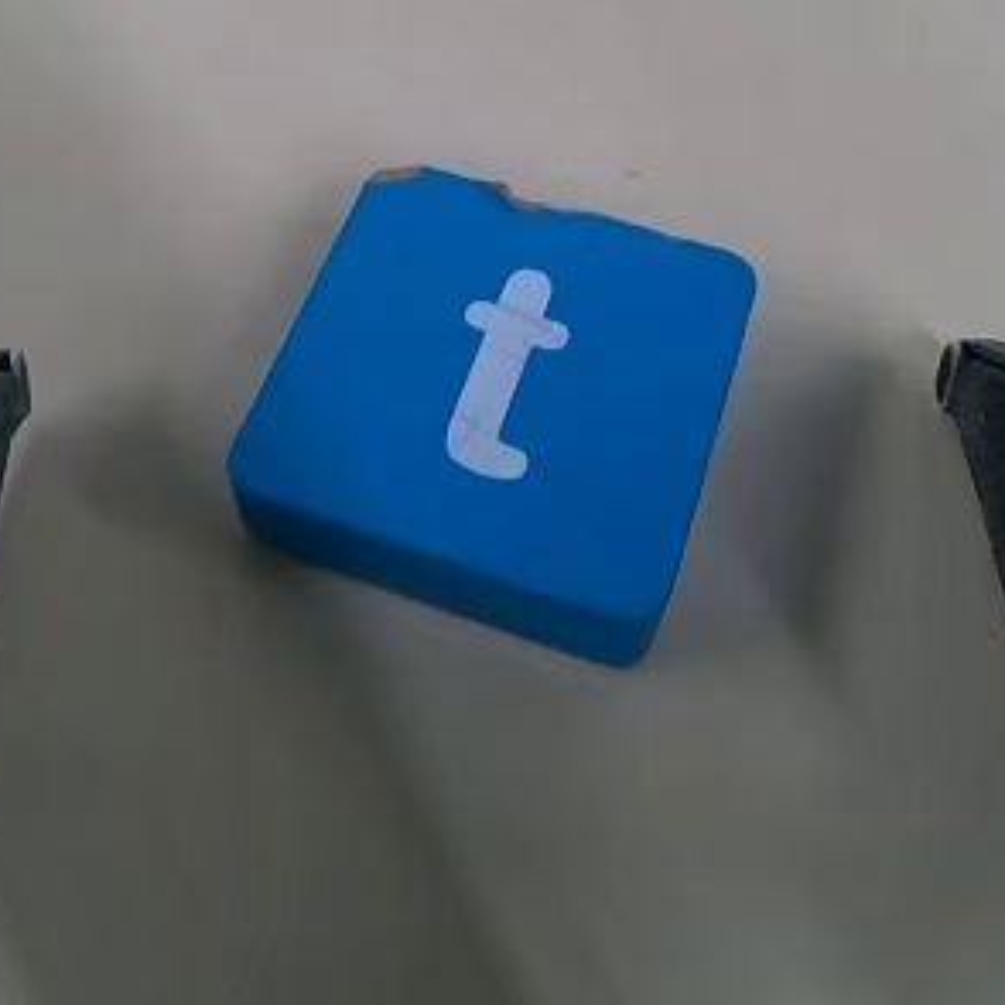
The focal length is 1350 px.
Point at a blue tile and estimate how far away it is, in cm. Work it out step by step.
Pixel: (483, 425)
Edges: (293, 333), (701, 469)
Size in the image = sqrt((701 - 293)**2 + (469 - 333)**2) = 430 px
Real size ~ 3.0 cm
Distance = focal length * real size / size in the image = 1350 * 3.0 / 430 = 9.4 cm
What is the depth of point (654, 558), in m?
0.087
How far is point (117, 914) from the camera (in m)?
0.086
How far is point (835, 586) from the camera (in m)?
0.099
